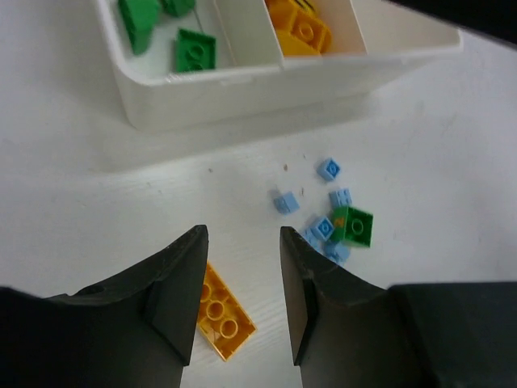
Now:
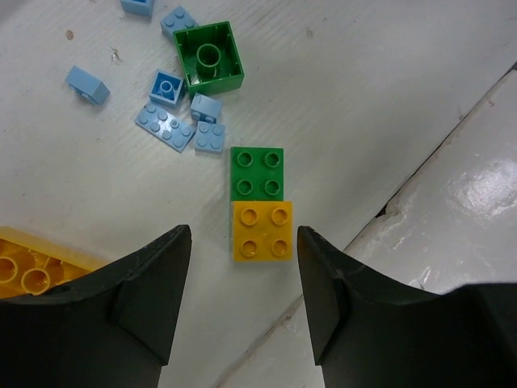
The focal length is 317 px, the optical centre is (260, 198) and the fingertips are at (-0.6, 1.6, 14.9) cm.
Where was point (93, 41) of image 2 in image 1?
[295, 177]
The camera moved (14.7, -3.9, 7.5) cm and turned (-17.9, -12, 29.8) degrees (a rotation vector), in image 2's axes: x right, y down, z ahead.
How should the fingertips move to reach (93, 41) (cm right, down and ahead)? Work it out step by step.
In image 1: (295, 177)
Lens distortion: small
With the camera's turn undone = (295, 177) rotated by (17.9, 12, -29.8) degrees = (323, 37)
Shift in x = 323 - 93 = 230 px
Pixels from centre = 323 - 260 = 63 px
Depth = (focal length * move right - pixels from centre * move ahead) / shift = (317 * 14.7 - 63 * 7.5) / 230 = (4659.9 - 472.5) / 230 = 4187.4 / 230 = 18.2 cm
Right of the camera = (x - centre x) * depth / focal length = (93 - 260) * 18.2 / 317 = -9.6 cm
Down from the camera = (y - centre y) * depth / focal length = (41 - 198) * 18.2 / 317 = -9.0 cm
Offset = (right, down, depth) - fingertips = (-9.6, -9.0, 18.2) - (-0.6, 1.6, 14.9) = (-9.0, -10.6, 3.3) cm
Between the fingers? no
